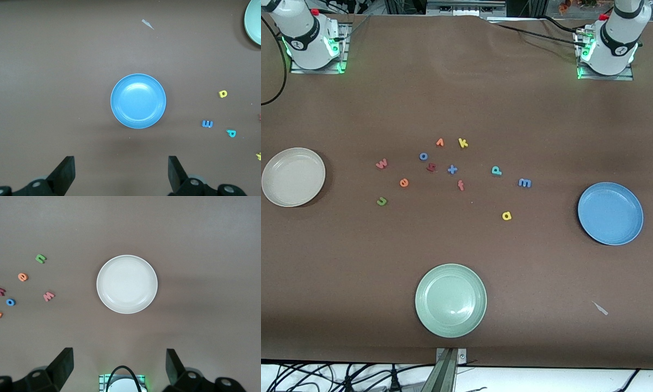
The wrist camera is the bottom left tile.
**Question:** Which sits in front relative to the camera, the point at (57, 273) or the point at (186, 374)?
**Answer:** The point at (186, 374) is closest.

**Question:** Compute the depth of the beige plate located at (126, 284) in camera coordinates. In m, please. A rough figure will do.
**Answer:** Close to 0.53 m.

**Question:** How much distance separates the camera from the point at (6, 364) (m)? A rough figure will do.
**Answer:** Estimated at 0.63 m.

